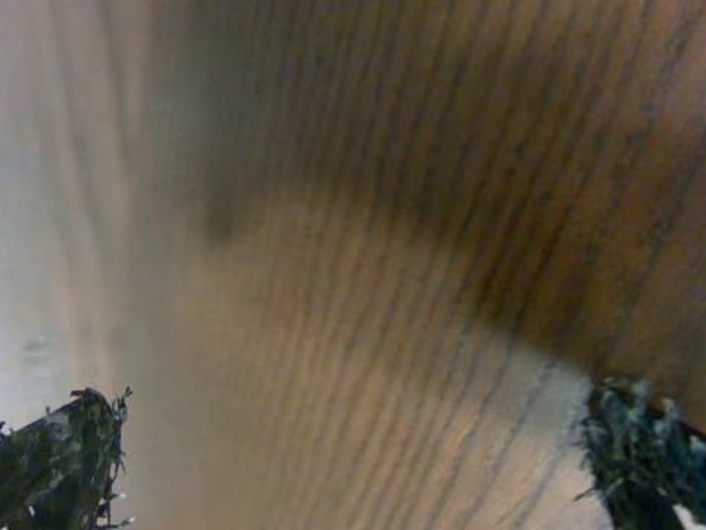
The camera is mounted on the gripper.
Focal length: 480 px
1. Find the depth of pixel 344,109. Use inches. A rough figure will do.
Close to 4 inches.
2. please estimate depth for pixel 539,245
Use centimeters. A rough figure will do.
Approximately 9 centimeters.
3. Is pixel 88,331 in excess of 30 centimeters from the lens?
No
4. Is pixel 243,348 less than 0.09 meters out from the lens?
No
